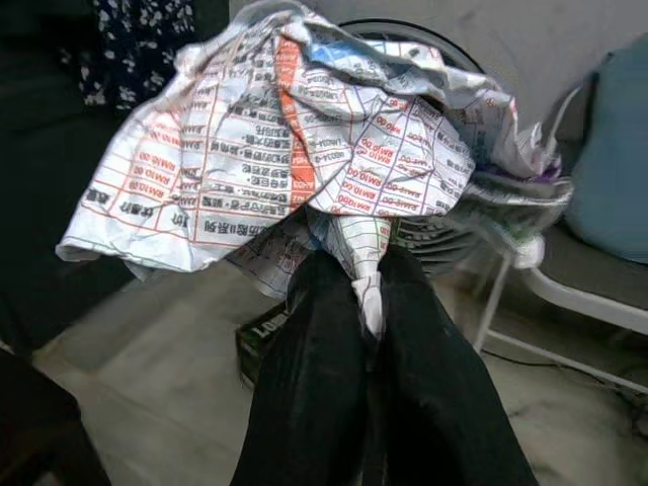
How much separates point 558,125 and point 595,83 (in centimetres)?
9.9

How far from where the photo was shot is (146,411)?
844mm

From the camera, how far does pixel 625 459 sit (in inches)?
33.17

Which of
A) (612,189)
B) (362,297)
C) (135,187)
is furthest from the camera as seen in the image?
(612,189)

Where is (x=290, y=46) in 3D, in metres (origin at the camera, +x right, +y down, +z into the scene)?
(-0.008, -0.047, 0.101)

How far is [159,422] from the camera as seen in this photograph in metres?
0.83

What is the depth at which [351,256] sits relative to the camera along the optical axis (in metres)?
0.08

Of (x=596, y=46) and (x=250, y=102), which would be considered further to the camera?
(x=596, y=46)

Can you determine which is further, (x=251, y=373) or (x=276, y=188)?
(x=251, y=373)

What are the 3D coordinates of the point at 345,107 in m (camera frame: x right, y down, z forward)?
(0.006, -0.030, 0.097)

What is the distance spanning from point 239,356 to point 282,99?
852 millimetres

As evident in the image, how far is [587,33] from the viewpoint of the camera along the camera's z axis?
0.87 meters

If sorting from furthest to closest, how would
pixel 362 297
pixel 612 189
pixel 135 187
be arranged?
pixel 612 189 > pixel 135 187 > pixel 362 297

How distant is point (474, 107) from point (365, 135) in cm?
2.7

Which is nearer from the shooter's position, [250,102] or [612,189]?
[250,102]

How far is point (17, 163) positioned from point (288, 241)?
2.999 feet

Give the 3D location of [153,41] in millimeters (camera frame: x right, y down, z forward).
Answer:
(-355, -417, 873)

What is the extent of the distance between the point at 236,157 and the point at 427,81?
4.9cm

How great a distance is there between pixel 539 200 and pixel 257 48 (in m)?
0.08

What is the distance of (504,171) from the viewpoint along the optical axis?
4.15 inches

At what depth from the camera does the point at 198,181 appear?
0.09 m

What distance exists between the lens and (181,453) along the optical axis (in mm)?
797

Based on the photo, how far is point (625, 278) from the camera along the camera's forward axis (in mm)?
772
